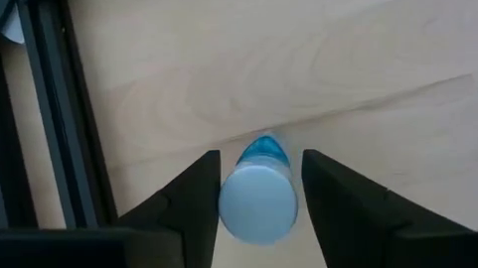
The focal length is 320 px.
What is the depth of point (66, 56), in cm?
18.9
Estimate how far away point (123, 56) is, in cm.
19.7
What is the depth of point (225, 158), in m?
0.183
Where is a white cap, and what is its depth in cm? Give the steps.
Pixel: (256, 205)
Edge pixels: (246, 241), (271, 167)
Span in pixels = sqrt((271 - 246)^2 + (241 - 167)^2) = 78 px
Actual span: about 2.2 cm
Depth = focal length * actual span / span in pixels = 320 * 2.2 / 78 = 9.0 cm
